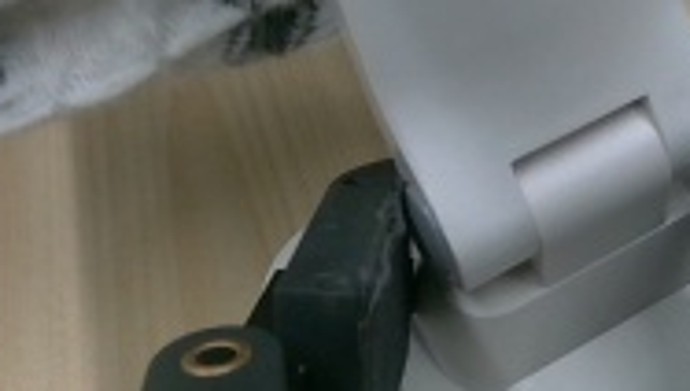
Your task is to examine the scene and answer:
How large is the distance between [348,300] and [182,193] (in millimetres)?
98

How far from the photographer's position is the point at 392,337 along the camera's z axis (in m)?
0.08

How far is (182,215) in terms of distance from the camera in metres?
0.15

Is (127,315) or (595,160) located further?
(127,315)

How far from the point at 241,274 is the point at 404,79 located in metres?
0.07

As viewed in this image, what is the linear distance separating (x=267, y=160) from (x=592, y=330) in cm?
7.6

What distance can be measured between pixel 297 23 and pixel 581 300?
4.9 centimetres

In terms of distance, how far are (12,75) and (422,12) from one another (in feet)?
0.17

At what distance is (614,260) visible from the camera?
0.09 metres

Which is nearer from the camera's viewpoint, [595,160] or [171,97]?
[595,160]

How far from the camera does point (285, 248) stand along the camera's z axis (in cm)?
14.2

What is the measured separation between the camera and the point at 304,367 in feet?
0.22

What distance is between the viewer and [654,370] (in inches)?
3.93

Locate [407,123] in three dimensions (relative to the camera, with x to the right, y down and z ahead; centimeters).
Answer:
(0.7, -0.7, 8.0)

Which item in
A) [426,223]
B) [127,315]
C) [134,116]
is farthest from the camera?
[134,116]

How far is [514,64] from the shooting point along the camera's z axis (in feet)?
0.26

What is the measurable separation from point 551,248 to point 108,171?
0.338ft

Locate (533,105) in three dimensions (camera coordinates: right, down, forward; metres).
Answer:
(0.020, -0.009, 0.082)

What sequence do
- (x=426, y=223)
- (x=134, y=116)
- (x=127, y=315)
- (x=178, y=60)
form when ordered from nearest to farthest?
(x=426, y=223) → (x=178, y=60) → (x=127, y=315) → (x=134, y=116)

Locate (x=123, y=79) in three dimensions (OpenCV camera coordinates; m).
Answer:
(-0.026, -0.014, 0.102)

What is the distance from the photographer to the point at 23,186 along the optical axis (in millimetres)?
168

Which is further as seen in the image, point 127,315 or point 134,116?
point 134,116

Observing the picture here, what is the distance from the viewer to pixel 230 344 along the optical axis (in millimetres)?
66
